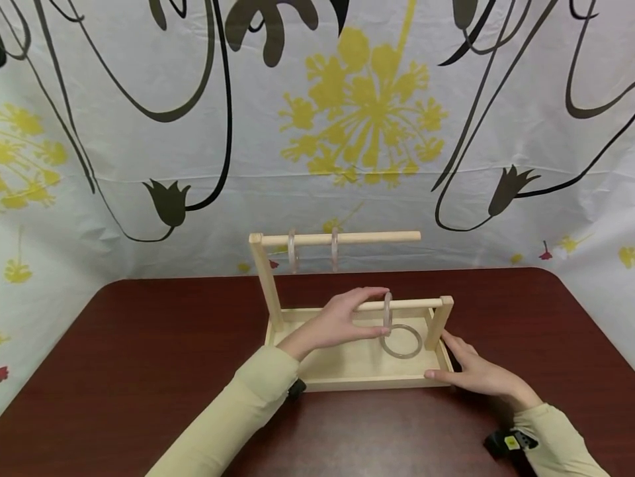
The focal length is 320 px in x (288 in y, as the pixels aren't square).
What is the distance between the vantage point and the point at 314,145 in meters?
0.485

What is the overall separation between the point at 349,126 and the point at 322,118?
40 millimetres

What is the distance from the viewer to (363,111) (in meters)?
0.448

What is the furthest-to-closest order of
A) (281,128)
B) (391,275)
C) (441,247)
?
1. (391,275)
2. (441,247)
3. (281,128)

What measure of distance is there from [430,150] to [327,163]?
0.163 metres

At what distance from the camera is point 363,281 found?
27.57 inches

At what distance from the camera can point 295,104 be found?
44.6cm

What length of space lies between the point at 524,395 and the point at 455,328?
0.187 meters

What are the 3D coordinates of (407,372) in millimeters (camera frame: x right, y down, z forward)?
(148, 243, 507)

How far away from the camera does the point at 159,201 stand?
56.1 cm

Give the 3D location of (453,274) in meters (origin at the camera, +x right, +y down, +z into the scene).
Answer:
(0.306, 0.090, 0.689)

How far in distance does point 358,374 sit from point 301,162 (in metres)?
0.390

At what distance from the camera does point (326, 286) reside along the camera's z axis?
703 mm

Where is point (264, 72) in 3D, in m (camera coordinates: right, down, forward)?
(-0.069, -0.240, 0.419)

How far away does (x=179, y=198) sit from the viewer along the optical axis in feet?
1.829

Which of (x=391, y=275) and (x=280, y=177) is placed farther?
(x=391, y=275)

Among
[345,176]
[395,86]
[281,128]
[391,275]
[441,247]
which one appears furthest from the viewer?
[391,275]

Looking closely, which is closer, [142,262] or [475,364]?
[475,364]

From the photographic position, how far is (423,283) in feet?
2.188

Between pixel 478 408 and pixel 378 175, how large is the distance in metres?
0.432

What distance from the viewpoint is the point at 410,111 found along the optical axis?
443 millimetres

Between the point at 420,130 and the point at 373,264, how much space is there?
13.01 inches

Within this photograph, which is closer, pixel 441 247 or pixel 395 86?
pixel 395 86
